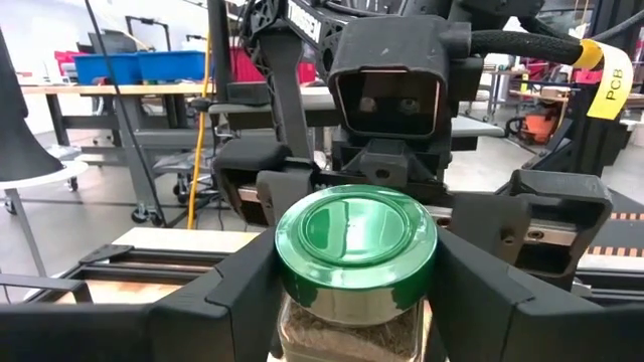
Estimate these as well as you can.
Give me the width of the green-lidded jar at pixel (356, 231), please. 39 millimetres.
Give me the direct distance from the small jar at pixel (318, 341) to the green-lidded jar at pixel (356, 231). 33 millimetres.
